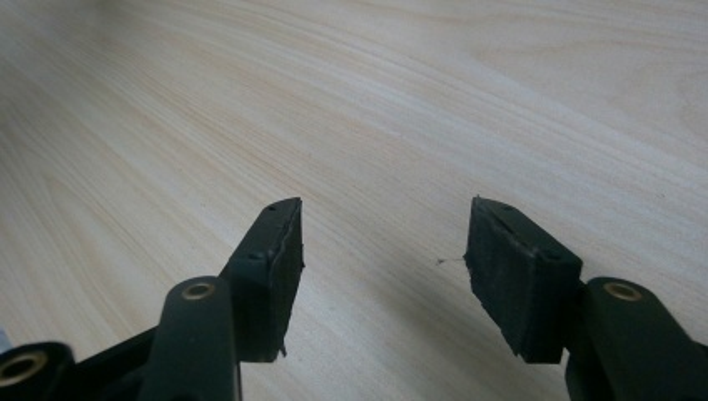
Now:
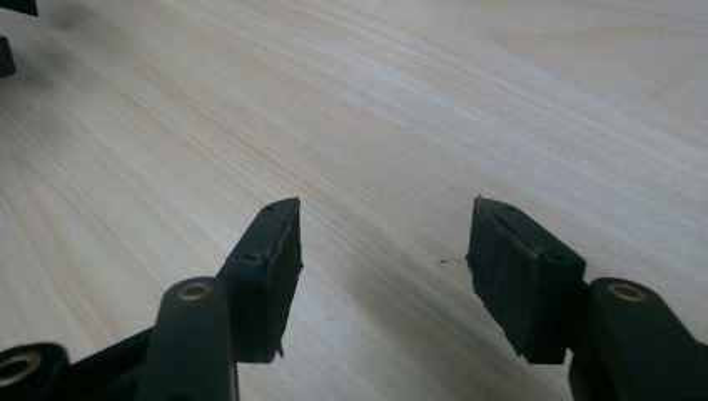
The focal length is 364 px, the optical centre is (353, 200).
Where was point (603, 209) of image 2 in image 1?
[571, 203]
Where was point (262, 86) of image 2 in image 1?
[267, 103]
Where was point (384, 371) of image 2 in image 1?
[381, 353]
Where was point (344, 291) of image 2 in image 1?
[344, 284]
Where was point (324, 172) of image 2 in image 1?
[324, 179]
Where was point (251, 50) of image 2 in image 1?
[256, 71]
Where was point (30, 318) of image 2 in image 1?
[62, 319]
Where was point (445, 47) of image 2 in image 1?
[429, 63]
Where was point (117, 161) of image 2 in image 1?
[137, 175]
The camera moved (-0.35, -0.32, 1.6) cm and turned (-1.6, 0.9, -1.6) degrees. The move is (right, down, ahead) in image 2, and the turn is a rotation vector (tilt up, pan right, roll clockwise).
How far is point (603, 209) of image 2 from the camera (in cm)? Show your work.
Same point in image 1: (571, 203)
Lens distortion: small
Corrected for the turn = (571, 203) rotated by (1.6, -0.9, 1.6) degrees = (563, 199)
Shift in x = 563 - 603 = -40 px
Pixels from centre = 563 - 353 = 210 px
Depth = (focal length × move right - pixels from centre × move ahead) / shift = (364 × (-0.35) - 210 × 1.6) / (-40) = (-127.4 - 336) / (-40) = -463.4 / (-40) = 11.6 cm
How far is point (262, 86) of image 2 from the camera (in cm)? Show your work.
Same point in image 1: (267, 103)
Lens distortion: small
Corrected for the turn = (267, 103) rotated by (1.6, -0.9, 1.6) degrees = (263, 89)
Shift in y = 89 - 86 = 3 px, too small to triangulate
Depth by eye ≈ 17.3 cm
